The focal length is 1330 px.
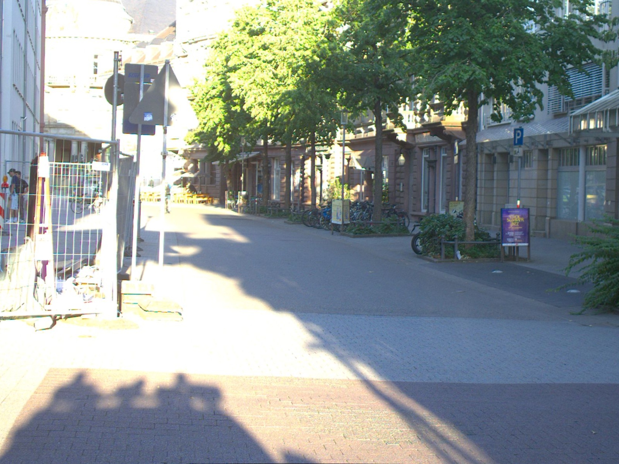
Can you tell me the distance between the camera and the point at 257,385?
1073cm

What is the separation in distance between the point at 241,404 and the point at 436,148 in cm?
5237

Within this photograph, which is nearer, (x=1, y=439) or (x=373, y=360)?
(x=1, y=439)

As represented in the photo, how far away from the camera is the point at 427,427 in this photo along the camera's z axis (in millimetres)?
8950

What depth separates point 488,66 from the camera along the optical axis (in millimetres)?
29651

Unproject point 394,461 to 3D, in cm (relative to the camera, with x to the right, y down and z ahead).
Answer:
(50, 135, 788)

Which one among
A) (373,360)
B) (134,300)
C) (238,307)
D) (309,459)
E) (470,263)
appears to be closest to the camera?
(309,459)

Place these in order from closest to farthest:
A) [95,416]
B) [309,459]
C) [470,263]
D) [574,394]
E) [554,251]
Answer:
1. [309,459]
2. [95,416]
3. [574,394]
4. [470,263]
5. [554,251]

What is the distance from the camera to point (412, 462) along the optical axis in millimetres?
7865

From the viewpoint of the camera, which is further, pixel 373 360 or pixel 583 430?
pixel 373 360

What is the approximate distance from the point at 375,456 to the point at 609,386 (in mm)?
3945

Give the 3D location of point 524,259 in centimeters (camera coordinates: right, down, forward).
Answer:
(513, 65, 3176)

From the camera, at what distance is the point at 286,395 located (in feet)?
33.3

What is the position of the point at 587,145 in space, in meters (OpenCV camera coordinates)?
(8.46, -2.62, 40.50)

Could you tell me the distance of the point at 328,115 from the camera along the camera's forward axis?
57808 mm

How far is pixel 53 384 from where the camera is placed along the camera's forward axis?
1008 cm

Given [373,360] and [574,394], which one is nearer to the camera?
[574,394]

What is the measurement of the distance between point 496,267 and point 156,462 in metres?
22.6

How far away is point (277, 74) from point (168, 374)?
4926 centimetres

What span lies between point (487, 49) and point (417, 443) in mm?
22518

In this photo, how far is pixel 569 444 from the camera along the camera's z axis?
8528mm

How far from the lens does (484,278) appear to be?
26400 millimetres

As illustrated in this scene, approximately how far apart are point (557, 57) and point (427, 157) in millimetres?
30906
